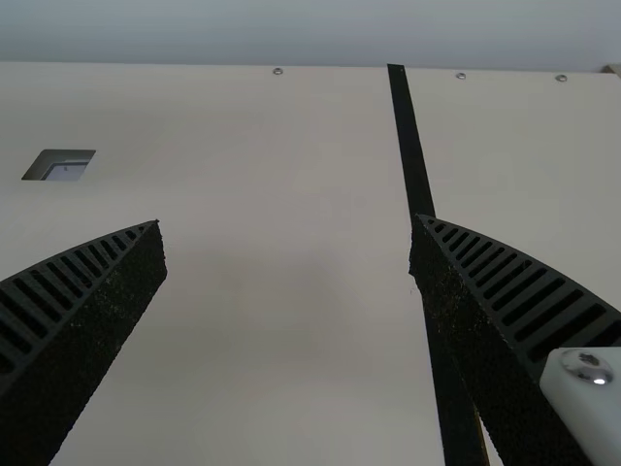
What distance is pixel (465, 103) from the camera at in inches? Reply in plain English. 19.4 in, roughly.
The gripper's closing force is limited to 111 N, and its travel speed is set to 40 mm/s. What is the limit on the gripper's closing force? 111 N.
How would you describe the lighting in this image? Soft, rather dim and diffuse.
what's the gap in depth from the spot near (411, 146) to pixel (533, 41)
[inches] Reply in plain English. Looks like 4.5 in.
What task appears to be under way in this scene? No clear task; the gripper is open and empty.
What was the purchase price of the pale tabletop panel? The price of the panel cannot be determined from the photo.
